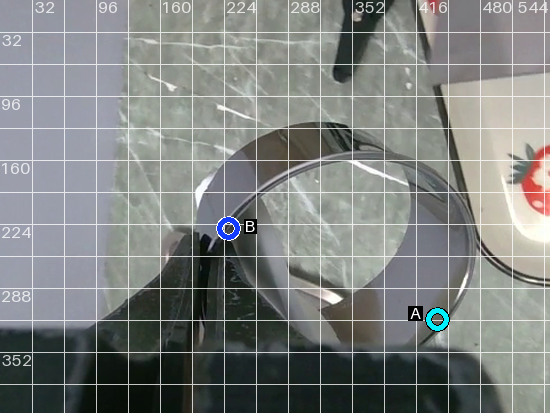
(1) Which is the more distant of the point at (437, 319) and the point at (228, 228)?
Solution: The point at (437, 319), I'd say.
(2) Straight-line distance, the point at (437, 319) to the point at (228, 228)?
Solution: About 74 millimeters.
